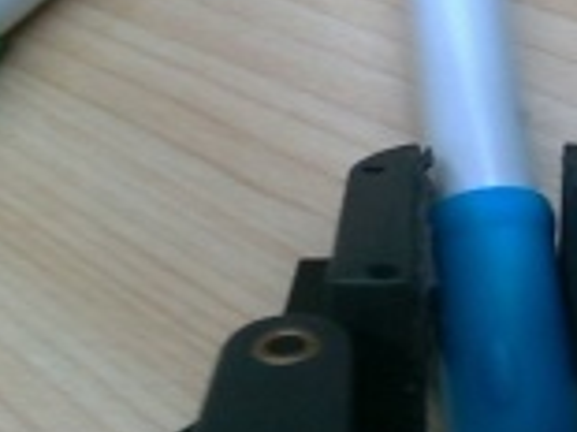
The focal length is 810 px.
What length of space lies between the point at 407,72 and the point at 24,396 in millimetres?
70

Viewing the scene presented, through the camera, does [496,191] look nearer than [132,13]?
Yes

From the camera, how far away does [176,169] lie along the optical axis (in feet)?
0.409

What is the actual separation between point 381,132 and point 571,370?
5.1 cm

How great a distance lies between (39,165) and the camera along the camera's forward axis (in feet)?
0.421

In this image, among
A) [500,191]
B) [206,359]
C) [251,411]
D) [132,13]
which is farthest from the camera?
[132,13]

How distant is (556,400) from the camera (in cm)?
8.0

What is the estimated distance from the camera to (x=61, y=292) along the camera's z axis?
0.396ft

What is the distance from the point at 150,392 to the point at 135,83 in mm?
47

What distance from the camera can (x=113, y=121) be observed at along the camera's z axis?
5.08 inches

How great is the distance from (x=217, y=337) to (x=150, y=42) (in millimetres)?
49

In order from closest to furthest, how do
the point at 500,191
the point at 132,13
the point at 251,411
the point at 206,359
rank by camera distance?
1. the point at 251,411
2. the point at 500,191
3. the point at 206,359
4. the point at 132,13

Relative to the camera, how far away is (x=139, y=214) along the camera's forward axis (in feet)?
0.404

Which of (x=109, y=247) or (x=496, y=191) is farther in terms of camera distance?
(x=109, y=247)

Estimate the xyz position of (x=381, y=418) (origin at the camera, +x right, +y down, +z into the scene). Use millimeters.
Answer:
(8, 18, 72)

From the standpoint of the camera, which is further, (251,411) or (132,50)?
(132,50)

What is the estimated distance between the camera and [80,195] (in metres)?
0.126

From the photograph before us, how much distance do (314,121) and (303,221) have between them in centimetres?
1.6

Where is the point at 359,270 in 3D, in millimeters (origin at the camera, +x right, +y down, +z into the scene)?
(6, 5, 70)

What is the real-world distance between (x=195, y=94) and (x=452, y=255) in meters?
0.056

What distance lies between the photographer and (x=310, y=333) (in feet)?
0.224

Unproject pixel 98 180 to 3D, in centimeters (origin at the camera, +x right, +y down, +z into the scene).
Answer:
(-2.7, -0.5, 12.6)

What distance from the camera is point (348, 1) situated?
0.130 metres
